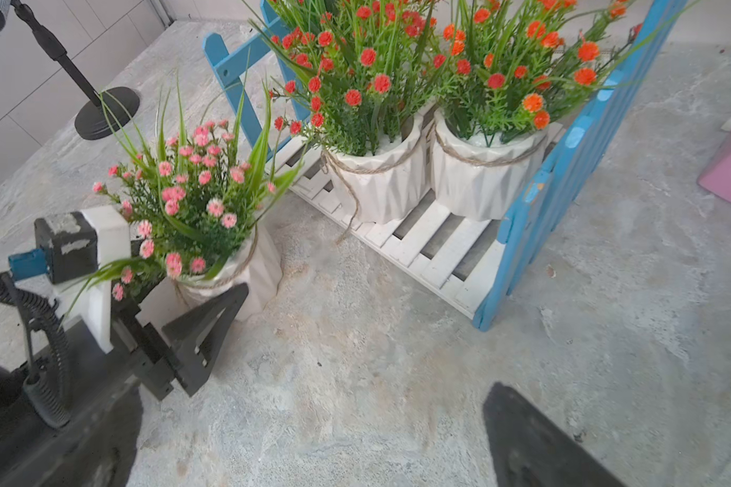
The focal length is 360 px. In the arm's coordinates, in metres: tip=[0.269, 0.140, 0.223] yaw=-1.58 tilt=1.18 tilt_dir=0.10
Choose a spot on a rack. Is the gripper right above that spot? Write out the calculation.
Rack: at (429, 246)
Where the gripper would land: (389, 471)
Gap right in the picture ≈ 0.058 m
Gap up in the picture ≈ 0.155 m
Picture right, in the arm's axes = (cos(yaw), sin(yaw)) = (cos(-1.58), sin(-1.58)) = (-0.009, -1.000)
Picture up, in the arm's axes = (-sin(yaw), cos(yaw)) = (1.000, -0.009)
Move = gap right × picture right + gap up × picture up = 0.058 × (-0.009, -1.000) + 0.155 × (1.000, -0.009) = (0.154, -0.059) m
New position = tip + move = (0.269, 0.140) + (0.154, -0.059) = (0.423, 0.081) m
Distance to move = √(0.154² + (-0.059)²) = 0.165 m
Lined up (within 0.02 m)? 0.165 ≥ 0.02, so no
